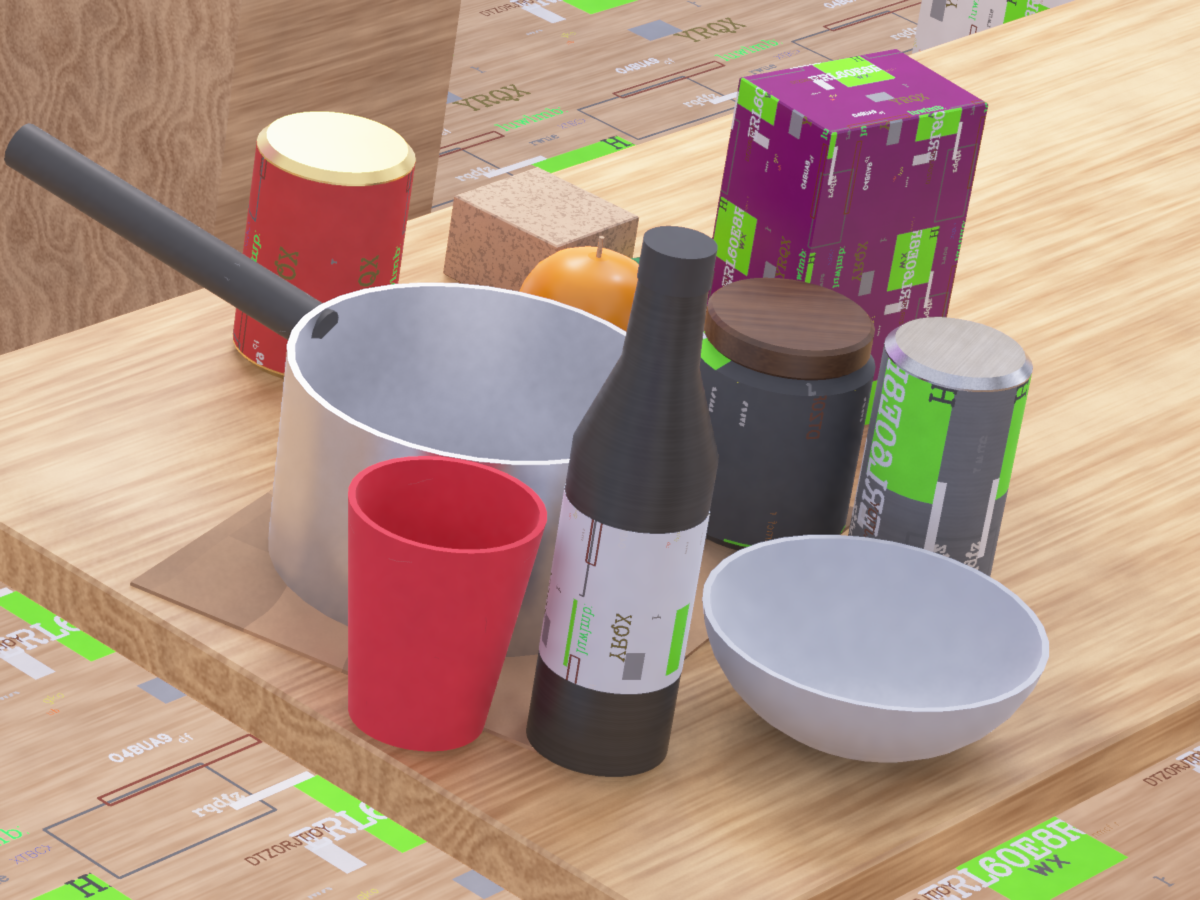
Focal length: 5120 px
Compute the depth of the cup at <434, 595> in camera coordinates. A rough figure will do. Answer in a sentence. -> The cup at <434, 595> lies at roughly 2.1 m from the camera.
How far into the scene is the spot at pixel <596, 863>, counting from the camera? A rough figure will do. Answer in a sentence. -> In this image, the depth of the spot at pixel <596, 863> is roughly 2.1 m.
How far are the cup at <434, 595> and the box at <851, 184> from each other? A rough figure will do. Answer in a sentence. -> In the real scene, the cup at <434, 595> and the box at <851, 184> are separated by 0.4 m, point to point.
